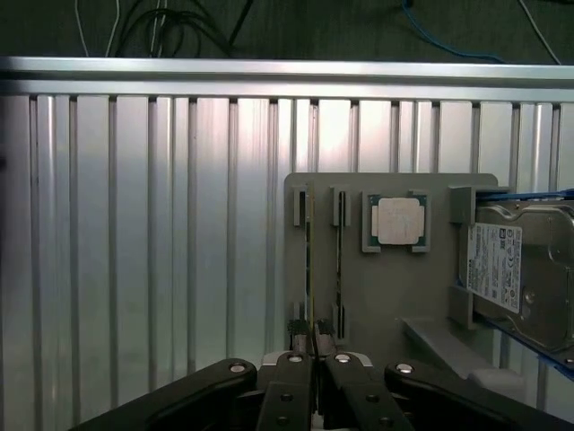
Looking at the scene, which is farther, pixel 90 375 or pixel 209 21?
pixel 209 21

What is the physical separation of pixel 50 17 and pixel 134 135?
46.89 inches

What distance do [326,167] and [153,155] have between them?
171 mm

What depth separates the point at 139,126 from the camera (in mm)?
346

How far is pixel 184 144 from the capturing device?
347 mm

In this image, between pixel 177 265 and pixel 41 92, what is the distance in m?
0.22

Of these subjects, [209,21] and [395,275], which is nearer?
[395,275]

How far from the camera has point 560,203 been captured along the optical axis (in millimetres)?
213

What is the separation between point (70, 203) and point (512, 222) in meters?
0.39

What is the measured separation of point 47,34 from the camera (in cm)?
116.5

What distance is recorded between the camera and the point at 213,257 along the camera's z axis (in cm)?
35.0

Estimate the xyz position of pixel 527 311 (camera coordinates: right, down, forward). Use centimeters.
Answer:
(16.5, 6.2, 23.8)

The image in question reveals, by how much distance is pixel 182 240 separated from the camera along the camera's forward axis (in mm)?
350

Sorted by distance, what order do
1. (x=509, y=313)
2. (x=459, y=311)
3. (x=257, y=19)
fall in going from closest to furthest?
(x=509, y=313) < (x=459, y=311) < (x=257, y=19)

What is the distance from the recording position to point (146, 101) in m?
0.34

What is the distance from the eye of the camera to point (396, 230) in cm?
32.7

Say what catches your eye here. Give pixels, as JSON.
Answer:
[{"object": "ram", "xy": [310, 270]}]

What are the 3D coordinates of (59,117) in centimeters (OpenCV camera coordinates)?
(-22.4, -10.2, 34.5)
